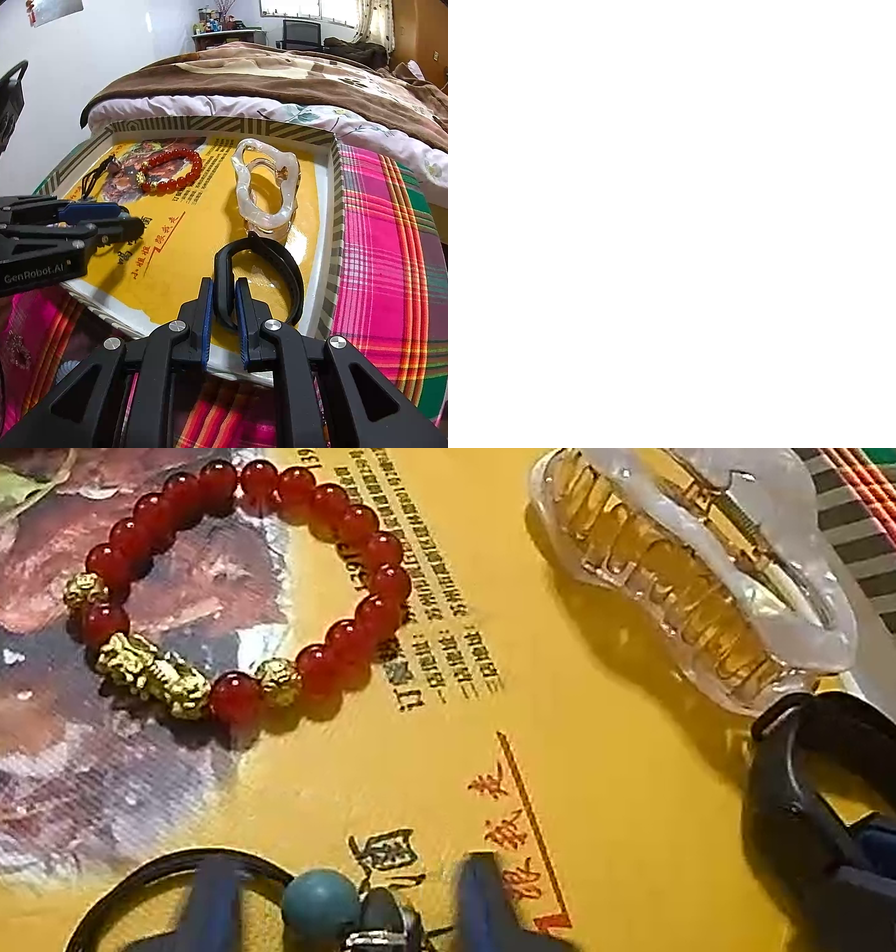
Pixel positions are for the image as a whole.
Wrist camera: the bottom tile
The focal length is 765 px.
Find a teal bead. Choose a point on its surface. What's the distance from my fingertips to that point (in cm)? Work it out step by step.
Where the fingertips would meet: pixel (353, 875), depth ≈ 13.1 cm
Teal bead: pixel (311, 898), depth ≈ 12.1 cm
Ahead = object depth − fingertip depth = 12.1 − 13.1 = -1.0 cm
Right of the fingertips ≈ -0.7 cm
Down from the fingertips ≈ 0.2 cm
Straight-line distance = √(ahead² + right² + down²) = √((-1.0)² + (-0.7)² + 0.2²) = 1.2 cm
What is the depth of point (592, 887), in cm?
14.0
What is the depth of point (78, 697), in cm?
14.8
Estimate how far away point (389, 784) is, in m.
0.147
